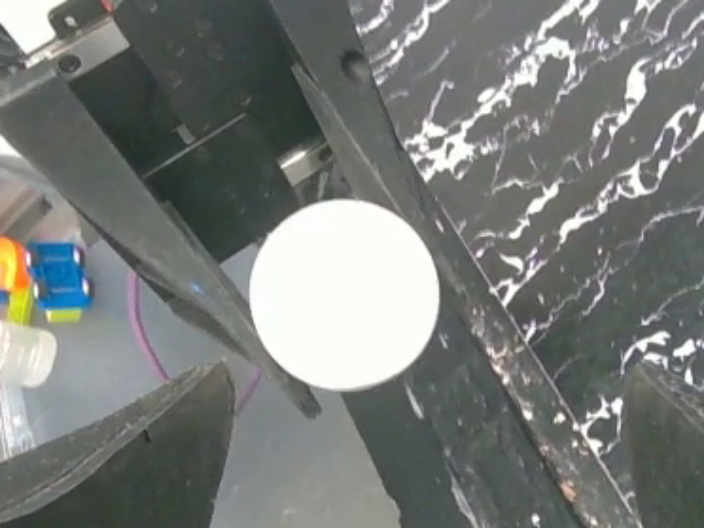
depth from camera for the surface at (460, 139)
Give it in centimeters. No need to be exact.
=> 62 cm
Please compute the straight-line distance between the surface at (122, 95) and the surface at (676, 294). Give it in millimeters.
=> 378 mm
